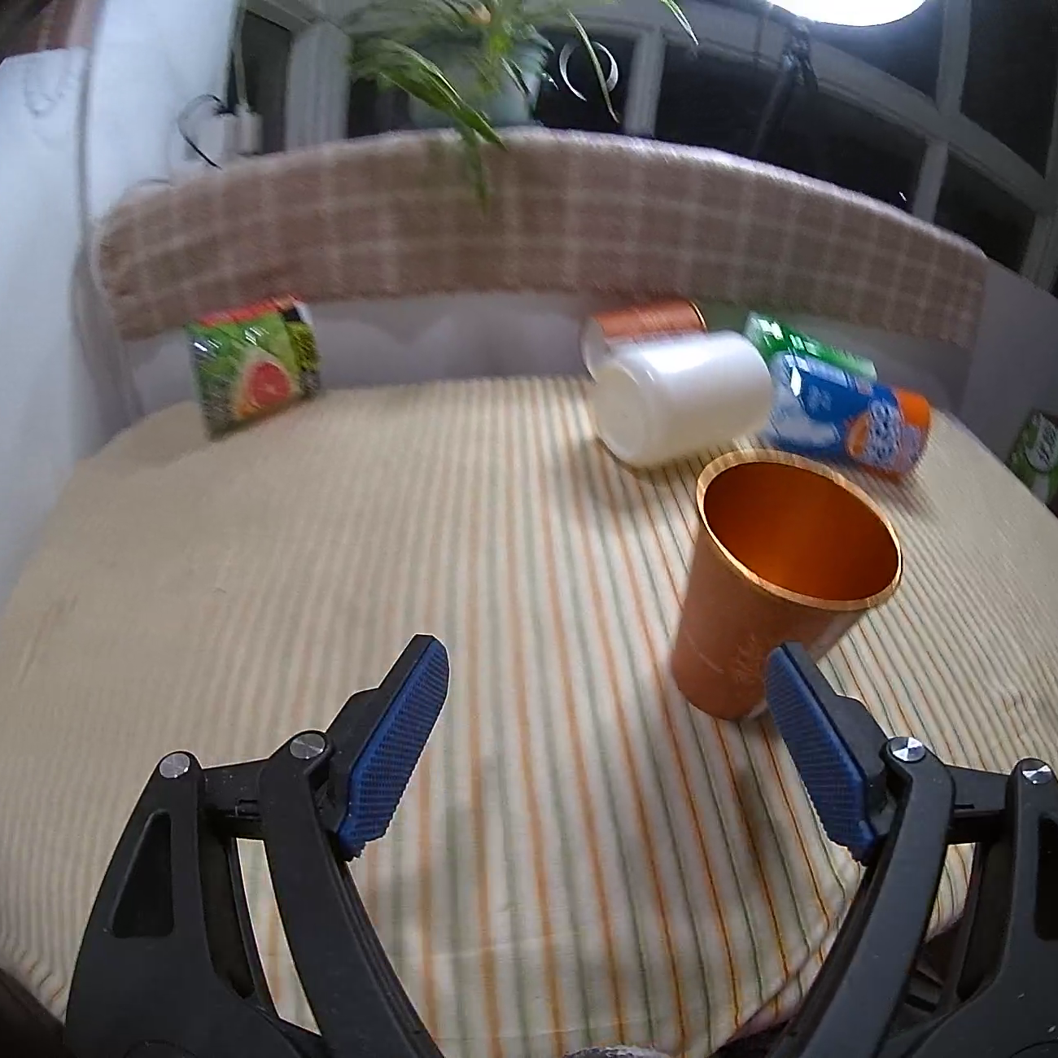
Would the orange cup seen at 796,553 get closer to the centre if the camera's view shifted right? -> yes
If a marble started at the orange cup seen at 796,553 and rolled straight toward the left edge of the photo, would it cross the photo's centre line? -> yes
